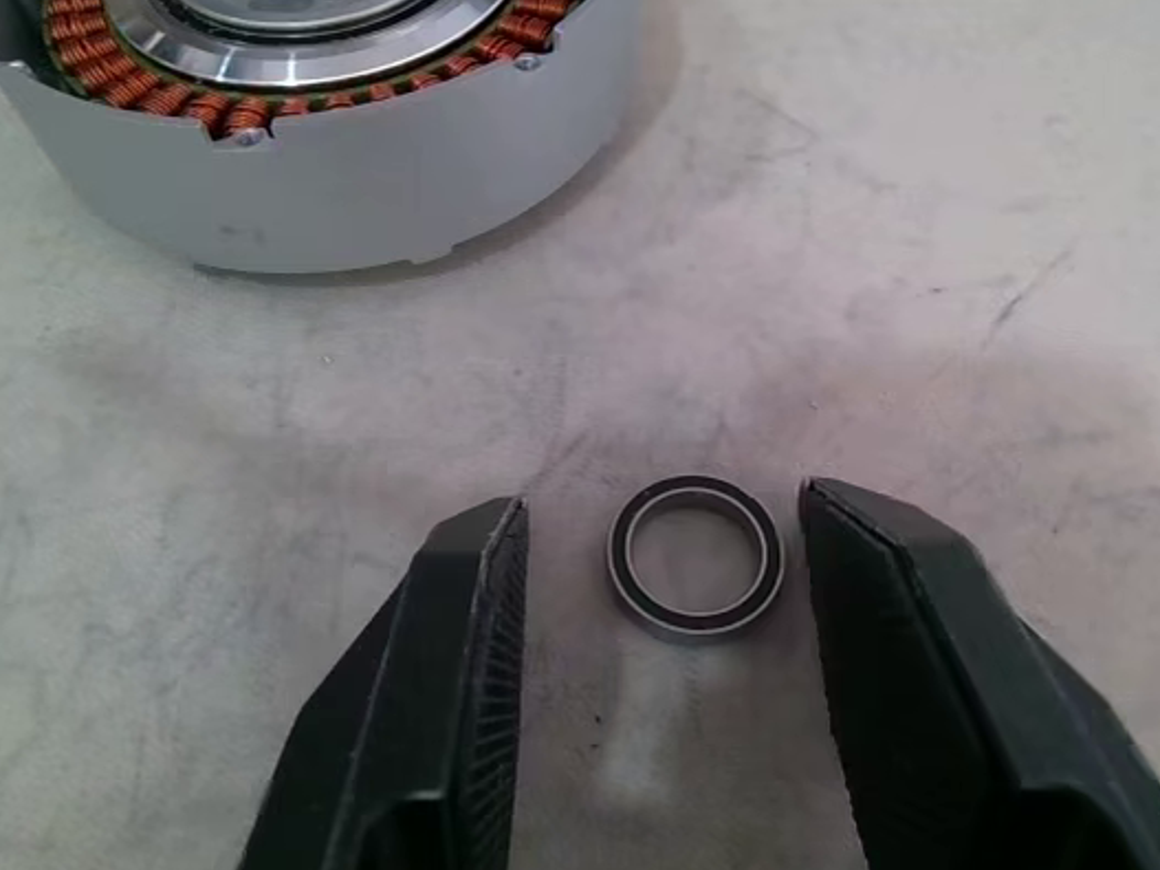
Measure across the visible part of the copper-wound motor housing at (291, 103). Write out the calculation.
Physical size ≈ 8.1 cm
Edges: (12, 103), (624, 103)
Apparent size = 624 - 12 = 612 px
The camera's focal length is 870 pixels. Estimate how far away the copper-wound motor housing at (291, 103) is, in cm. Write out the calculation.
Depth = focal length * physical size / apparent size = 870 * 8.1 / 612 = 11.5 cm
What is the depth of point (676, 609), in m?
0.10
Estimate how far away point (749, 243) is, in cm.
13.2
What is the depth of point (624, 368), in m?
0.12
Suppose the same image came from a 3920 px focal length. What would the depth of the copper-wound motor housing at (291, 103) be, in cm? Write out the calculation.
Depth = focal length * physical size / apparent size = 3920 * 8.1 / 612 = 51.9 cm
